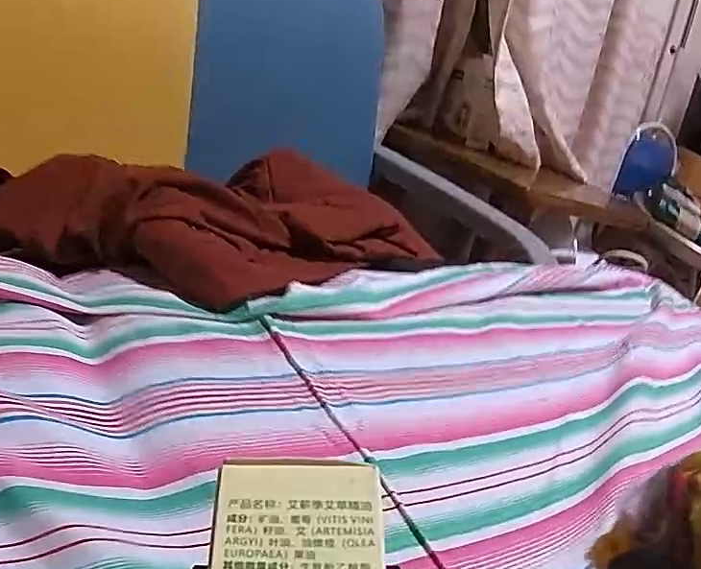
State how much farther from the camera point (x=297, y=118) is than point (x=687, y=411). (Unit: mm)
Looks like 567 mm.
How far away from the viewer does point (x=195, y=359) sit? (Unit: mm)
Point (x=195, y=359) sits about 327 mm away.
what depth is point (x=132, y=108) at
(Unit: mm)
Approximately 866 mm.
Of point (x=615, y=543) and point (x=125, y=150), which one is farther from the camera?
I'd go with point (x=125, y=150).
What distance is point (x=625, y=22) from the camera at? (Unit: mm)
The camera is 1471 mm from point (x=625, y=22).
